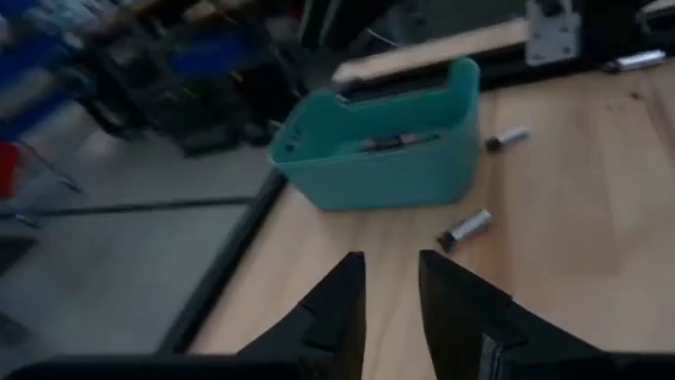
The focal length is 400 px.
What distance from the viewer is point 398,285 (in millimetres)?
319

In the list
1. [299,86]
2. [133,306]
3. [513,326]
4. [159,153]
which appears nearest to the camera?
[513,326]

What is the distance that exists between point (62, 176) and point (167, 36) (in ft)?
4.952

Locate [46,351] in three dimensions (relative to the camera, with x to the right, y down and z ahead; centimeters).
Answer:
(-139.6, 77.6, 190.4)

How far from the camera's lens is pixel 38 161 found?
336.1 centimetres

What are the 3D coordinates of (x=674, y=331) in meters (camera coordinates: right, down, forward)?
(0.192, 0.081, 0.215)

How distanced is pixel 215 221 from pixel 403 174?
6.376ft

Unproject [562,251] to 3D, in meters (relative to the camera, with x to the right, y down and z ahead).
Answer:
(0.164, 0.045, 0.280)

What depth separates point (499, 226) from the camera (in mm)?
320

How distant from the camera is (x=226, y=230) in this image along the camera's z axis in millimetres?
2035

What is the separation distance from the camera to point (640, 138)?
0.326m

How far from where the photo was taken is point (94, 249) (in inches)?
97.26

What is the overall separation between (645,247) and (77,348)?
220.8 cm

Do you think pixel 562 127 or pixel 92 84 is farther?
pixel 92 84

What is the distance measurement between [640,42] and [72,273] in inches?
110.03

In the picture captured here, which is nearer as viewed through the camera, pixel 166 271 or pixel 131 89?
pixel 166 271

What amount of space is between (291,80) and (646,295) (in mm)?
2210

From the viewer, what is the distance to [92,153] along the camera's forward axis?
3992mm

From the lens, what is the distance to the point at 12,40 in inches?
150.30

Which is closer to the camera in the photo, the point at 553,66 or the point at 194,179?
the point at 553,66

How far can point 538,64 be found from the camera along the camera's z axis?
436 mm

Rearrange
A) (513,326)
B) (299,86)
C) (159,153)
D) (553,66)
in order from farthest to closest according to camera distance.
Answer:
(159,153), (299,86), (553,66), (513,326)

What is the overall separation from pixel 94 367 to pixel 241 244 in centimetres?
40.4
